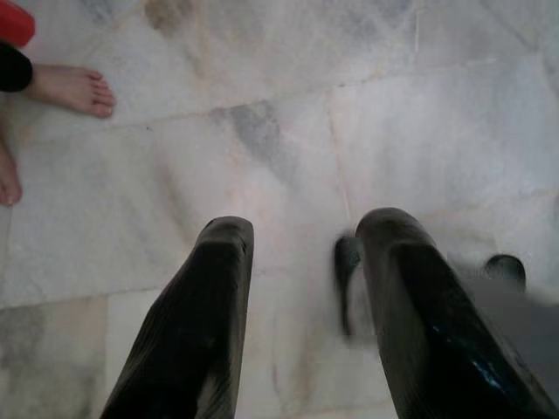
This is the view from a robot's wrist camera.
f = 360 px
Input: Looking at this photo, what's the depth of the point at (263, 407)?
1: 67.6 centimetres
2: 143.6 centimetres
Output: 1
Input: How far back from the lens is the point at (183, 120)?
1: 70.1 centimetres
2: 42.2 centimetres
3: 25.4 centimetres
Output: 1
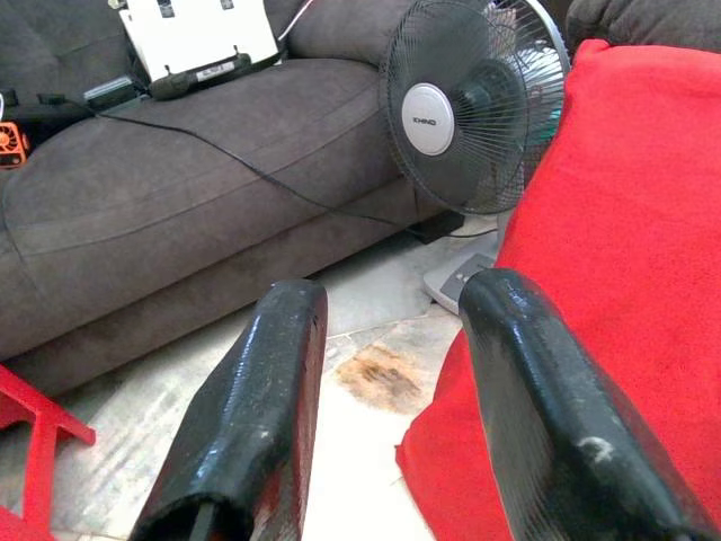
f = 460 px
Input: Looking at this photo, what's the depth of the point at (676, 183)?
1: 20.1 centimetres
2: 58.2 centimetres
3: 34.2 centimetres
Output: 3
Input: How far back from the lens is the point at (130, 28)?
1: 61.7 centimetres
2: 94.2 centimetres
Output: 2
